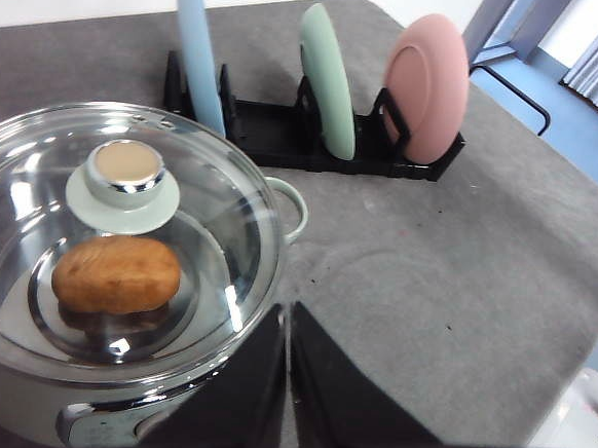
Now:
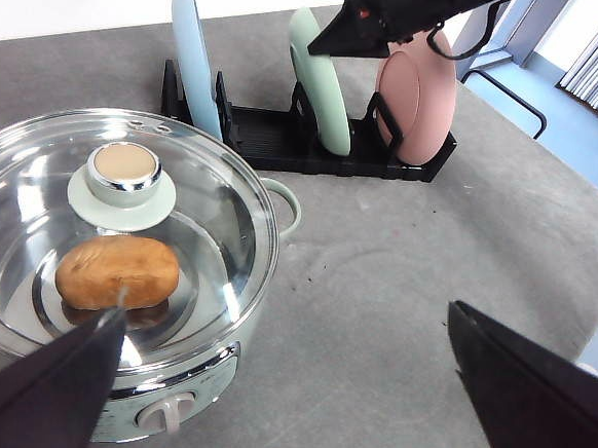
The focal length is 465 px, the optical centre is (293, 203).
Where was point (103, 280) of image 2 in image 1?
[101, 283]
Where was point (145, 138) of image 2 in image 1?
[147, 133]
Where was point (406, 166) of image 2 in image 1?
[412, 165]
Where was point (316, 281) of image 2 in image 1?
[320, 282]
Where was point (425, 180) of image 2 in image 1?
[432, 179]
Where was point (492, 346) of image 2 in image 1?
on the gripper
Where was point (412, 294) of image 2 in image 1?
[417, 297]
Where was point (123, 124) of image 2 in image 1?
[125, 119]
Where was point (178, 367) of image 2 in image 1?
[179, 378]
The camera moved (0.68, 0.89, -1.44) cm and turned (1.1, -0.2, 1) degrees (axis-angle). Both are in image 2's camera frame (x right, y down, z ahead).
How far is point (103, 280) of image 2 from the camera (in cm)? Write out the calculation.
Match in image 1: (101, 283)
Lens distortion: small
Without the rotation = (101, 283) rotated by (-1.1, 0.2, -1) degrees = (104, 295)
Parallax in y = 295 − 280 = 15 px
Pixels from centre = 295 − 203 = 92 px
Depth = (focal length × move down − pixels from centre × move ahead) / parallax = (465 × 0.89 − 92 × (-1.44)) / 15 = (413.85 − (-132.48)) / 15 = 546.33 / 15 = 36.4 cm
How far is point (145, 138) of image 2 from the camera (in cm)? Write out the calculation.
Match in image 1: (147, 133)
Lens distortion: small
Without the rotation = (147, 133) rotated by (-1.1, 0.2, -1) degrees = (148, 145)
Parallax in y = 145 − 138 = 7 px, too small to triangulate
Depth by eye ≈ 41.9 cm
